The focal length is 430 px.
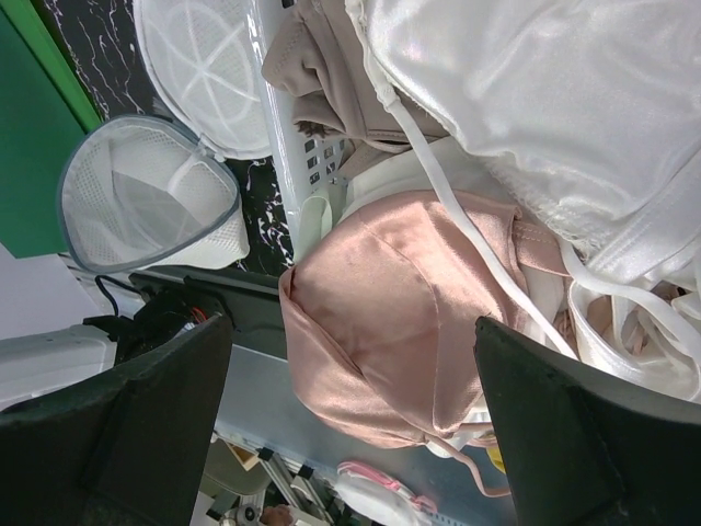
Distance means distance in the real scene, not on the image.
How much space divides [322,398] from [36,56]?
0.46 meters

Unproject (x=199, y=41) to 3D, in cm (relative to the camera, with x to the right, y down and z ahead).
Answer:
(-11.8, -17.2, 32.3)

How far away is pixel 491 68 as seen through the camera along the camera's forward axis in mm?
155

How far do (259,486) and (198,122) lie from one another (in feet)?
4.57

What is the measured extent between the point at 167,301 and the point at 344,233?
18.46 inches

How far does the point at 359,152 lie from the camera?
9.45 inches

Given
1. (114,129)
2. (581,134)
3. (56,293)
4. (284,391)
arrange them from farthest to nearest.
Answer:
1. (56,293)
2. (284,391)
3. (114,129)
4. (581,134)

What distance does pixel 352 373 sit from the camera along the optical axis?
247 millimetres

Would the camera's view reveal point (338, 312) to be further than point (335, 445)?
No

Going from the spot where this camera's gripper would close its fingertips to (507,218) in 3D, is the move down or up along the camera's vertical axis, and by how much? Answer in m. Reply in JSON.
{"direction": "up", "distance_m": 0.038}

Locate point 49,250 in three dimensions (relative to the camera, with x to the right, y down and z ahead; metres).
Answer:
(-0.449, -0.025, 0.624)

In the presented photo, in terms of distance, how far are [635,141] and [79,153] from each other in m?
0.44

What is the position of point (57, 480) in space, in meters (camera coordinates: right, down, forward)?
(-0.045, 0.032, 0.064)

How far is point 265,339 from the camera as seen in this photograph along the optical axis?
0.61 m

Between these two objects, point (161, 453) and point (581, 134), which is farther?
point (581, 134)

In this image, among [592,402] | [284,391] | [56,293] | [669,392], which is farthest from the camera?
[56,293]

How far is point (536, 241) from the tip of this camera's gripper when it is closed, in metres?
0.08

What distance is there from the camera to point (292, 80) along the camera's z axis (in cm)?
19.5

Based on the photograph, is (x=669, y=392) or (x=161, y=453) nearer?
(x=161, y=453)

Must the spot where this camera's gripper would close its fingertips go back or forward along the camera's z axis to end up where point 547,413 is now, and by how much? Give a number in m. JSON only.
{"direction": "back", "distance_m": 0.057}

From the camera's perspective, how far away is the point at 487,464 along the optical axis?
55.3 cm

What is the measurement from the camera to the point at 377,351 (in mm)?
244

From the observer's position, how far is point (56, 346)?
486 mm

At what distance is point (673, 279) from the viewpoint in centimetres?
15.2

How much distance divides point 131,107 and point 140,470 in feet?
1.44

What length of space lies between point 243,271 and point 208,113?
0.22m

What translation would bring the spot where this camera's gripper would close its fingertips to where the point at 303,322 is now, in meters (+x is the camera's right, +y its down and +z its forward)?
(-0.029, 0.014, 0.109)
